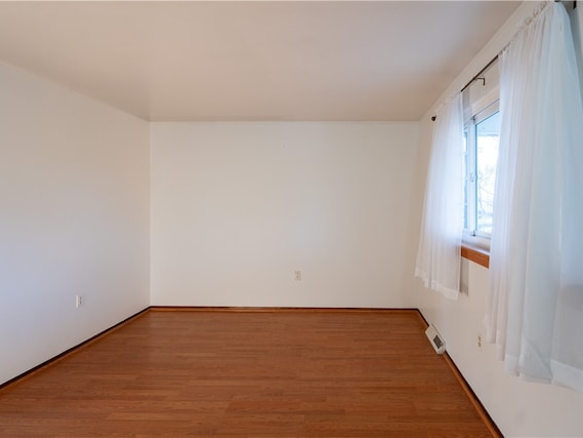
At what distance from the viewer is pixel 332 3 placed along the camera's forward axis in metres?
1.33

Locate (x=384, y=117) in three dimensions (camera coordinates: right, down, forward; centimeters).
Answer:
(105, -114, 307)

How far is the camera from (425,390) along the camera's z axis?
186 cm

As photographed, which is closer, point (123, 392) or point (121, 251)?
point (123, 392)

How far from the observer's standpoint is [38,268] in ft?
7.34

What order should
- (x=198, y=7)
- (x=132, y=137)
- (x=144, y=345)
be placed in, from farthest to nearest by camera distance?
(x=132, y=137)
(x=144, y=345)
(x=198, y=7)

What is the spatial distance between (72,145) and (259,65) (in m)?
1.79

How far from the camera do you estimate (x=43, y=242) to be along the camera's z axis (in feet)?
7.45

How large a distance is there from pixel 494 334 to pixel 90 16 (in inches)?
102

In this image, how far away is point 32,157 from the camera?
2.18 m

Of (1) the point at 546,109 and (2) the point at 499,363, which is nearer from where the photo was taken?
(1) the point at 546,109

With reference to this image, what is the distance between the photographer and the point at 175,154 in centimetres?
344

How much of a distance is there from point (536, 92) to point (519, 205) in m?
0.45

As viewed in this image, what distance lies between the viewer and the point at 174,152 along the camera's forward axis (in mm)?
3440

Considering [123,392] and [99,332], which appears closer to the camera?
[123,392]

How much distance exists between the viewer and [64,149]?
7.92 ft

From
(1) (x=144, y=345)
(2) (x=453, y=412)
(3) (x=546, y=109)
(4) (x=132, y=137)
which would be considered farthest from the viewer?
(4) (x=132, y=137)

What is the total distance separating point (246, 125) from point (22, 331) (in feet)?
8.89

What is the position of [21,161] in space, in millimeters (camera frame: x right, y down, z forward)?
(-1945, -414, 2103)

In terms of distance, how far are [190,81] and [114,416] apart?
236 centimetres

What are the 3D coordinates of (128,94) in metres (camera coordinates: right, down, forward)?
(-1.46, -1.11, 2.57)

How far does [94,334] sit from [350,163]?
317cm

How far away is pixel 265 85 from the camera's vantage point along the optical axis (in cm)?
230
